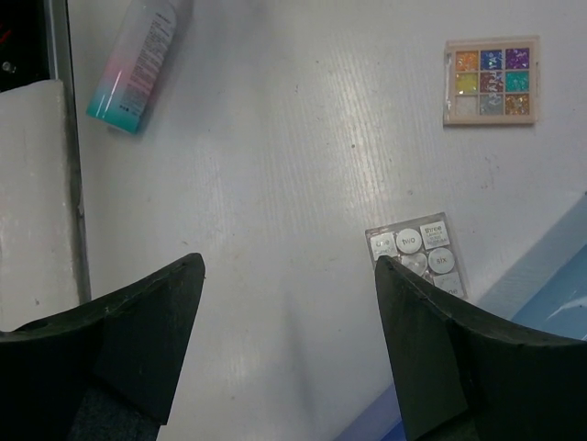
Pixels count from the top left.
Relative to the jaws, the side-to-side position of the white plastic bottle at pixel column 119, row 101 is 16 centimetres left.
The fingertips would come level with the white plastic bottle after a forward move of 21 centimetres.
Relative to my fingers, the small multicoloured palette at pixel column 492, row 73 is on my right.
